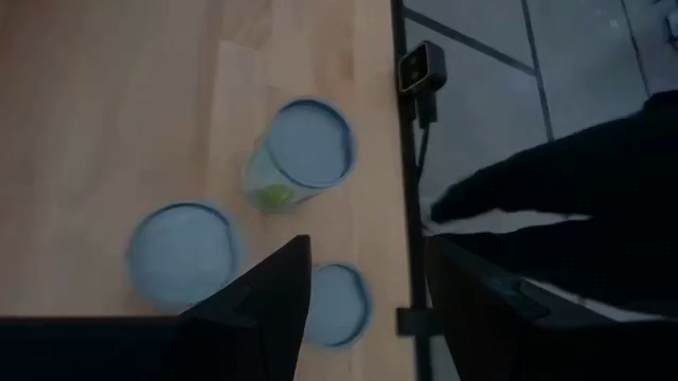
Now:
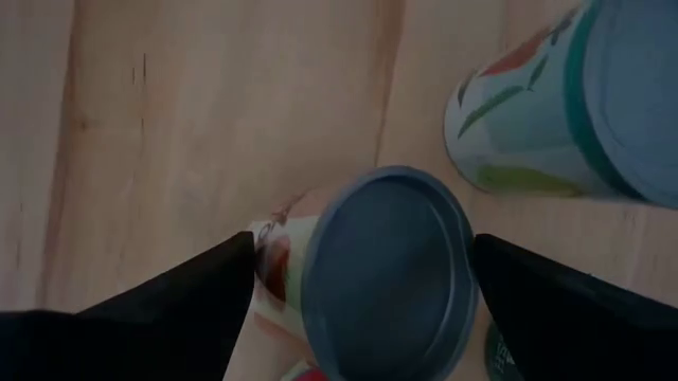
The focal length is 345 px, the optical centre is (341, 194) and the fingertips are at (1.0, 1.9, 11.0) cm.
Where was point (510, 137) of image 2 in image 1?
[262, 172]
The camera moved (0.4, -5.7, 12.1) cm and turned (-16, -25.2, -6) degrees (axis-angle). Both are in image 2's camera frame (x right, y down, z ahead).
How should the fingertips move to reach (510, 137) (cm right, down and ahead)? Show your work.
Match in image 1: (262, 172)
Lens distortion: small
Corrected for the turn = (262, 172) rotated by (16, 25.2, 6) degrees = (425, 69)
Parallax in x = 425 - 510 = -85 px
Pixels from centre = 425 - 341 = 84 px
Depth = (focal length * move right - pixels from centre * move ahead) / parallax = (345 * 0.4 - 84 * 12.1) / (-85) = (138 - 1016.4) / (-85) = -878.4 / (-85) = 10.3 cm
Right of the camera = (x - centre x) * depth / focal length = (510 - 341) * 10.3 / 345 = 5.0 cm
Down from the camera = (y - centre y) * depth / focal length = (137 - 194) * 10.3 / 345 = -1.7 cm
From the fingertips = (right, down, depth) - fingertips = (5.0, -1.7, 10.3) - (1.0, 1.9, 11.0) = (4.0, -3.6, -0.7) cm
Between the fingers? no
